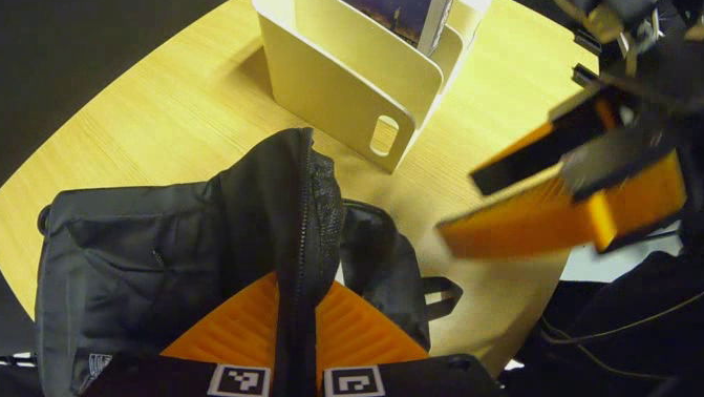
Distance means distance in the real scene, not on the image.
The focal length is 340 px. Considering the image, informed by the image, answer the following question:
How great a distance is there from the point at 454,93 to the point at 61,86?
64.4 centimetres

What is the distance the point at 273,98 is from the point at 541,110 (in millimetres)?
484

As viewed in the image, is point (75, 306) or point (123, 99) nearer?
point (75, 306)

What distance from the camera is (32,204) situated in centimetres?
35.3

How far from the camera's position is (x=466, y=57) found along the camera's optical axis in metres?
0.551

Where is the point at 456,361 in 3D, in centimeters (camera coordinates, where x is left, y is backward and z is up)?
(-3.1, -7.9, -5.1)

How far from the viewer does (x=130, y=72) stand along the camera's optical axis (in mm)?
451

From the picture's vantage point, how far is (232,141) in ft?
1.449

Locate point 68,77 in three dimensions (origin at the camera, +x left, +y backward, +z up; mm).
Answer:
(427, -341, 195)

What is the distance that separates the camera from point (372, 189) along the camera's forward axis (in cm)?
44.4

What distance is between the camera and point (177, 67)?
468 millimetres

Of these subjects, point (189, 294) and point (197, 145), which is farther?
point (197, 145)

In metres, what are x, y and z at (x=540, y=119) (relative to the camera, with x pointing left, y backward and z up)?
(-0.352, -0.529, 0.143)

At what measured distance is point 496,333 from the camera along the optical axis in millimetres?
399

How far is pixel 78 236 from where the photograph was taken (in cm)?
27.9

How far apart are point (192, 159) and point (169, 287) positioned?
215 millimetres

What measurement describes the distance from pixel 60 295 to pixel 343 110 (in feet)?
1.373

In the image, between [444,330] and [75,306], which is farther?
[444,330]

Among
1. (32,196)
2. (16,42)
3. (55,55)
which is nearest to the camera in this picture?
(16,42)

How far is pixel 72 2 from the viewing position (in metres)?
0.244

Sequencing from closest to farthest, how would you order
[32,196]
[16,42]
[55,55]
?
[16,42], [55,55], [32,196]

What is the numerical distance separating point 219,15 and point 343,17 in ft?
1.059

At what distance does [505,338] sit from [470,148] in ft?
1.056
